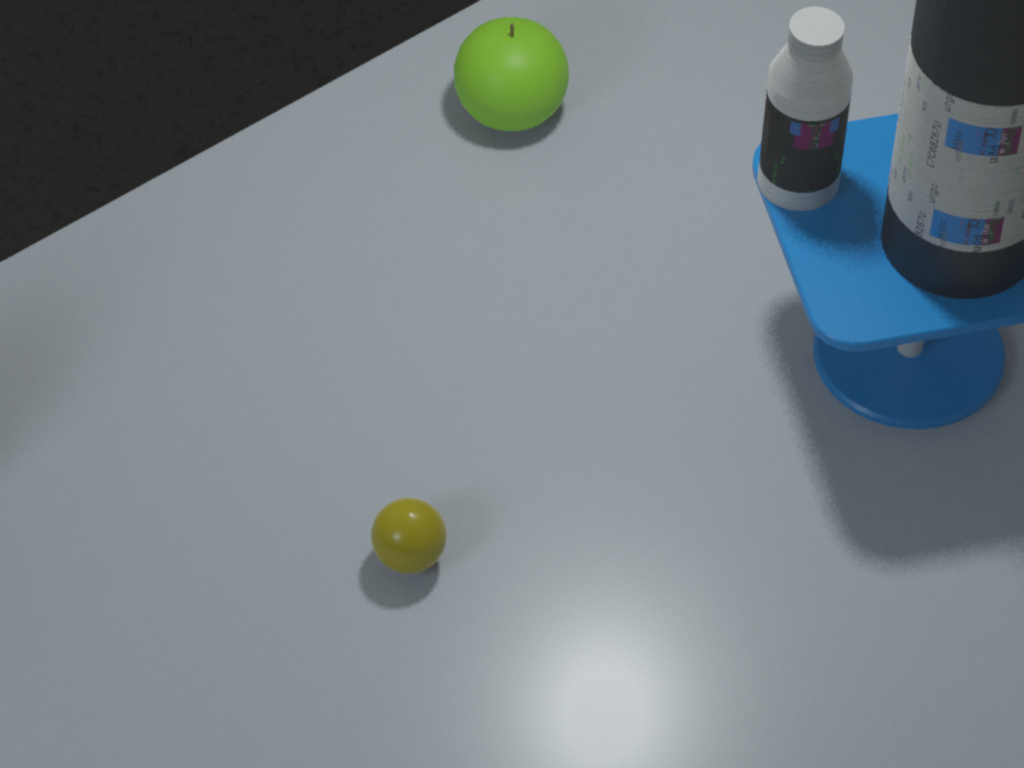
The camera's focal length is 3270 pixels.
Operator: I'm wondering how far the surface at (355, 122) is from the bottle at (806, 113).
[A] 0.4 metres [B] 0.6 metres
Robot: [A]
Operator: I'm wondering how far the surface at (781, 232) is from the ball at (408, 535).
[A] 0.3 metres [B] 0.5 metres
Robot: [A]
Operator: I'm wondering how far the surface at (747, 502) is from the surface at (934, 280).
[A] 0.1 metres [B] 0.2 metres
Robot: [B]
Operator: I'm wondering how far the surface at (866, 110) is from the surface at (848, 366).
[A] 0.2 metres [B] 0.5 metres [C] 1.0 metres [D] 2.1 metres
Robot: [A]
